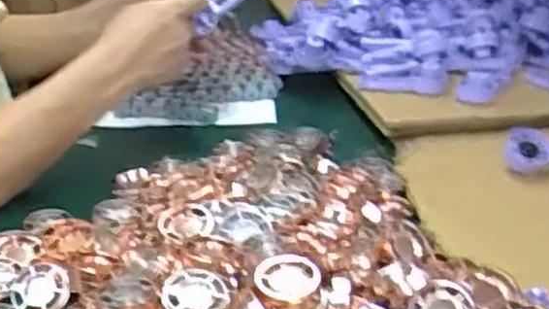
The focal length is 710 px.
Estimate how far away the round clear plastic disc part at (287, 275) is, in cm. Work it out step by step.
Opposite edges: (253, 278), (322, 278)
True size: about 4.3 cm
Size in the image = 322 - 253 = 69 px
Distance from the camera = focal length * true size / size in the image = 710 * 4.3 / 69 = 44.2 cm
